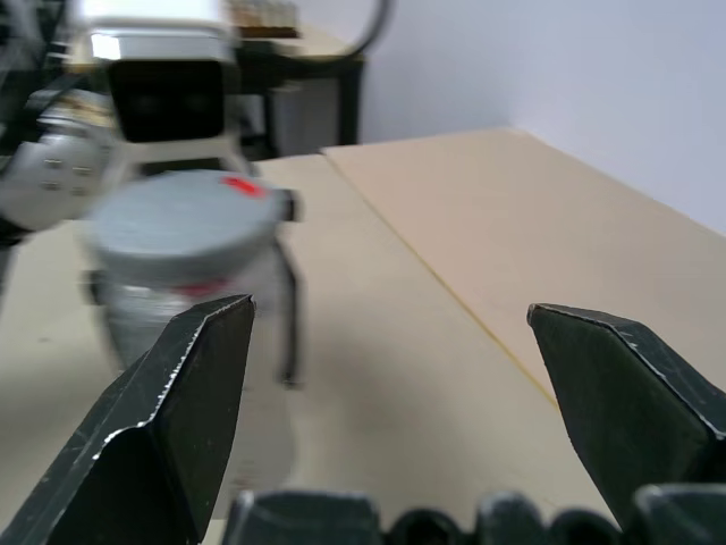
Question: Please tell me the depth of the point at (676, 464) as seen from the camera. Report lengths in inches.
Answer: Approximately 2.4 inches

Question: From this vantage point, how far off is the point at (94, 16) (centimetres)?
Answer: Approximately 13.7 centimetres

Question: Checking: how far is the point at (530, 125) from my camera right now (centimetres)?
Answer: Approximately 83.7 centimetres

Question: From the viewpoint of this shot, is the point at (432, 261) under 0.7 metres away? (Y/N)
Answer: Y

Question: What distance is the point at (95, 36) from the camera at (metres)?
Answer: Approximately 0.136 metres

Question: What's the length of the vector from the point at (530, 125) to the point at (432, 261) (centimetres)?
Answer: Approximately 49.7 centimetres

